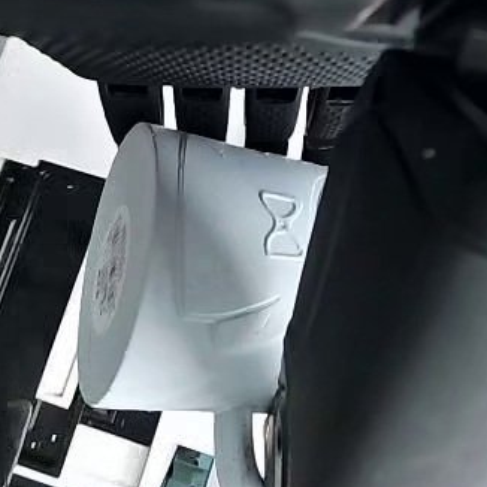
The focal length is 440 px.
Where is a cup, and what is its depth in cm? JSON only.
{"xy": [188, 271], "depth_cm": 8.8}
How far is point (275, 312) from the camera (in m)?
0.09
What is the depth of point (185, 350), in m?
0.09
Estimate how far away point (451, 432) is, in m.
0.05
